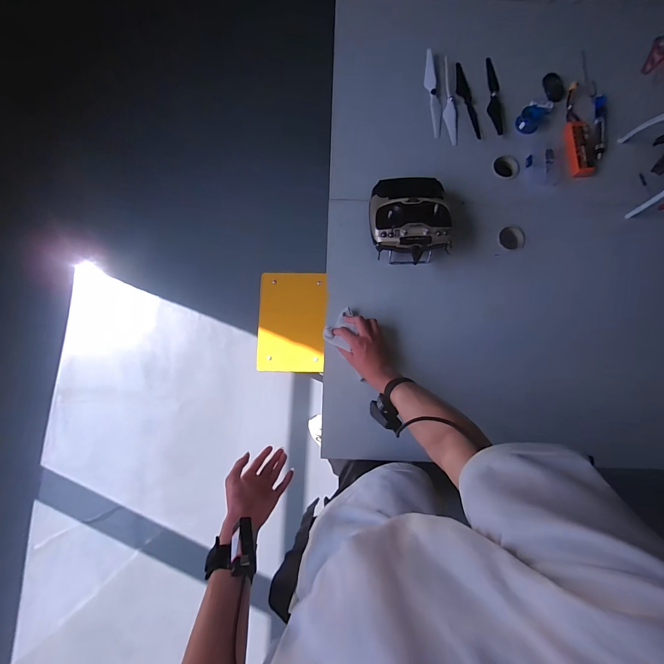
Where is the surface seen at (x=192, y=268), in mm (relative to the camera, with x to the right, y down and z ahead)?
(-699, -319, 1629)

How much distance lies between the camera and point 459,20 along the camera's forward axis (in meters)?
0.872

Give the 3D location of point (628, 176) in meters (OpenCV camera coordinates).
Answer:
(0.732, -0.384, 0.806)

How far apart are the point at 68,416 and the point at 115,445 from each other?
23.2cm

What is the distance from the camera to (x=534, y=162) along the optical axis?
785 millimetres

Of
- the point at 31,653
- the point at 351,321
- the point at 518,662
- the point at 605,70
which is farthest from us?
the point at 31,653

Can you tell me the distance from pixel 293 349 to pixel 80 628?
150.6cm

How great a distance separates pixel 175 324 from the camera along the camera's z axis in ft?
4.933

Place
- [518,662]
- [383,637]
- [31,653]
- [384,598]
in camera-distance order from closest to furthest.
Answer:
[518,662]
[383,637]
[384,598]
[31,653]

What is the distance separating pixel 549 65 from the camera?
84.9 centimetres

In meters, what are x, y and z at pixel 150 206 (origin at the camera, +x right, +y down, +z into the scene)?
(-0.905, -0.625, 1.627)

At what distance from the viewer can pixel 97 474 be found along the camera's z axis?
1.456m

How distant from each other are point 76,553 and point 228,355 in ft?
3.453

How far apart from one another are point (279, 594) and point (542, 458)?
0.422 meters

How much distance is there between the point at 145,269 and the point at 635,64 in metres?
1.934

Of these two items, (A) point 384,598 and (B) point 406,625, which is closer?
(B) point 406,625

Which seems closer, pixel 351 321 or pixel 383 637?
pixel 383 637

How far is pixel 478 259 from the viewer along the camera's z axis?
2.566ft

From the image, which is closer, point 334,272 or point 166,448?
point 334,272

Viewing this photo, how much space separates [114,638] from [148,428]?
83.8cm

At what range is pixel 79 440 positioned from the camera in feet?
4.719

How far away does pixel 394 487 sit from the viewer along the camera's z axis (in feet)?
1.695

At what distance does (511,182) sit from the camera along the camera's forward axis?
30.64 inches
